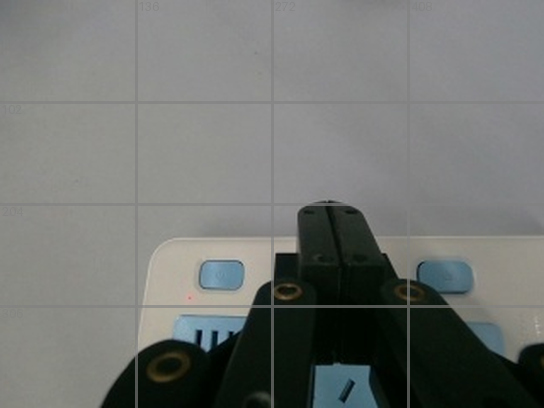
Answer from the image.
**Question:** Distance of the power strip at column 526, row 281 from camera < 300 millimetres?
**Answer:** Yes.

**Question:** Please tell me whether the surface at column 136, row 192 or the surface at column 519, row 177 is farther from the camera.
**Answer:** The surface at column 136, row 192.

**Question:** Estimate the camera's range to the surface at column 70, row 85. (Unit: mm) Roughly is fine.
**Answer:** 235 millimetres.

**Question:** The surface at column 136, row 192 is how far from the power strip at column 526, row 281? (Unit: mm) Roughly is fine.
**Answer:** 179 millimetres.

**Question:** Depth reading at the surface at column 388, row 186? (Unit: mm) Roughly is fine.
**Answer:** 171 millimetres.

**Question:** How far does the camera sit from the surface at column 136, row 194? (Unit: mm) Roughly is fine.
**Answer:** 199 millimetres.

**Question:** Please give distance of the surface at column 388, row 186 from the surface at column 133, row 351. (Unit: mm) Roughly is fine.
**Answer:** 141 millimetres.

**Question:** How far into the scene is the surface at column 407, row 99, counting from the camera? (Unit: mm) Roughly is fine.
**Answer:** 183 millimetres.

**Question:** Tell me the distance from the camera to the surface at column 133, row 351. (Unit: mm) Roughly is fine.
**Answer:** 172 millimetres.

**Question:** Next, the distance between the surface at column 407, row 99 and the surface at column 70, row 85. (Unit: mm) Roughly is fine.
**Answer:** 202 millimetres.

